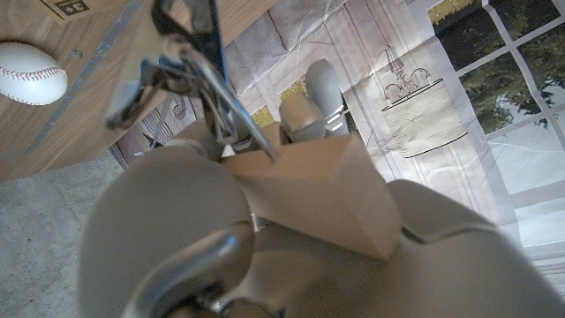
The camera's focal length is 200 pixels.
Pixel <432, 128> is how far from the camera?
0.395 m
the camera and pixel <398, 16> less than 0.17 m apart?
no
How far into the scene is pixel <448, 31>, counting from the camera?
0.371 m
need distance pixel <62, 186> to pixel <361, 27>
1.075 m
